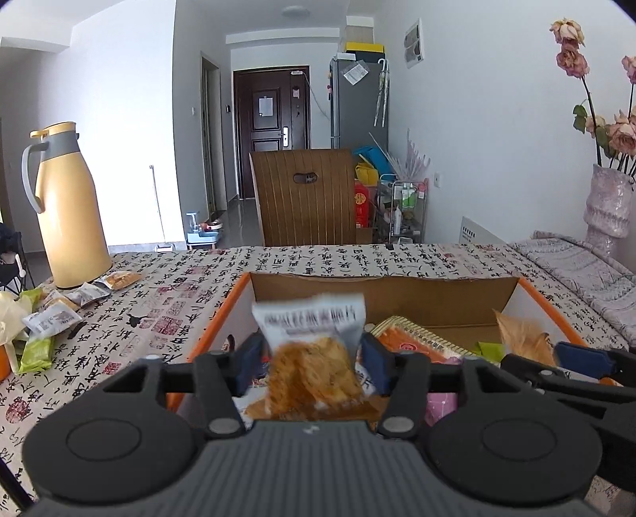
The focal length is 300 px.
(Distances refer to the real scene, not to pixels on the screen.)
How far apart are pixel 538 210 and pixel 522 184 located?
0.134 meters

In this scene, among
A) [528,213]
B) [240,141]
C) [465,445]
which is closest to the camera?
[465,445]

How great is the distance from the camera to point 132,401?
0.060 metres

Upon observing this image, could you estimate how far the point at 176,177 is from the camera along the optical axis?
2334 millimetres

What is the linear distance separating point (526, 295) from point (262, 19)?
419.1cm

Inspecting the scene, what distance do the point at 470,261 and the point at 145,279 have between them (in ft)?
1.920

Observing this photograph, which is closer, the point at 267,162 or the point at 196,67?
the point at 267,162

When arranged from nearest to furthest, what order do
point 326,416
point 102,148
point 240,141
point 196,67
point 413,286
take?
point 326,416
point 413,286
point 102,148
point 196,67
point 240,141

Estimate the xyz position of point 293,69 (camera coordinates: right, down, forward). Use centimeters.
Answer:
(-28.3, -293.2, 372.9)

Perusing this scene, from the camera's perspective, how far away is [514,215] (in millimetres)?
959

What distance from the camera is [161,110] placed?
2064mm

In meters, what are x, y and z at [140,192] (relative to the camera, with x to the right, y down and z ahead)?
(-1.586, -0.677, 2.349)

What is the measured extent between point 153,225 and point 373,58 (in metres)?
2.674

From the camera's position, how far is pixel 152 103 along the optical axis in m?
2.021

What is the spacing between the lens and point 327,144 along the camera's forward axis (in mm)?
4224

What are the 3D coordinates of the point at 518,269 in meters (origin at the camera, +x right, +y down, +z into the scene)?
(0.392, 0.006, 0.467)

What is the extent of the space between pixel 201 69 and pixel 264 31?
4.614 ft

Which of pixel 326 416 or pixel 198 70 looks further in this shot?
pixel 198 70

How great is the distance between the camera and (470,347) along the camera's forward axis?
11.35 inches

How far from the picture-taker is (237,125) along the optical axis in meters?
4.067

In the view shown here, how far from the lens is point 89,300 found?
36.5cm

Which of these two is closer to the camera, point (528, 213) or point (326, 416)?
point (326, 416)

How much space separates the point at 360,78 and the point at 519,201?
217.1cm
